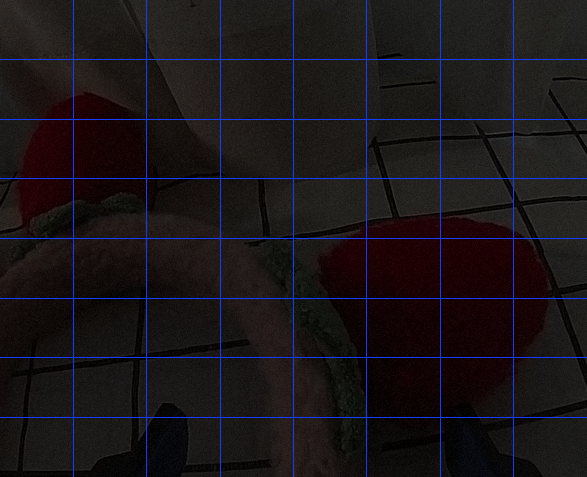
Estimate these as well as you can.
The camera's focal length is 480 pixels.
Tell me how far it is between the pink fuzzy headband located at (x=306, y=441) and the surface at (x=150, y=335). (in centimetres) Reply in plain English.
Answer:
The distance from the pink fuzzy headband located at (x=306, y=441) to the surface at (x=150, y=335) is 8.3 cm.
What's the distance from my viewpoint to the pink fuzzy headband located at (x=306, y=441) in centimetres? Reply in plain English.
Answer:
The range from the camera to the pink fuzzy headband located at (x=306, y=441) is 9.0 cm.
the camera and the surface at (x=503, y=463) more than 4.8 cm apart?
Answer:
yes
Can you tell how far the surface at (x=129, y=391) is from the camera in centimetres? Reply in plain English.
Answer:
From the viewpoint of this photo, the surface at (x=129, y=391) is 14.3 cm away.
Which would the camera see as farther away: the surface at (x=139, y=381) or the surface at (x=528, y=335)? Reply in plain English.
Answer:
Measured from the camera, the farther of the surface at (x=139, y=381) and the surface at (x=528, y=335) is the surface at (x=139, y=381).
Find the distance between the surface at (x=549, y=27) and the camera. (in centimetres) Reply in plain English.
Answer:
In this image, the depth of the surface at (x=549, y=27) is roughly 14.4 cm.
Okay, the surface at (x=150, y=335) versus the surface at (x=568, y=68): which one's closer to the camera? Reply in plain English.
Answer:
Of the surface at (x=150, y=335) and the surface at (x=568, y=68), the one in front from the camera's view is the surface at (x=150, y=335).
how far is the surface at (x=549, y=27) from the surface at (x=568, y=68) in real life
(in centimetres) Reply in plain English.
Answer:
In the real scene, the surface at (x=568, y=68) and the surface at (x=549, y=27) are separated by 9.6 cm, point to point.
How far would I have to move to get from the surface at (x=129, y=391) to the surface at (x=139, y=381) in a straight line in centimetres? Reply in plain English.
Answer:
The straight-line distance between the surface at (x=129, y=391) and the surface at (x=139, y=381) is 0.5 cm.
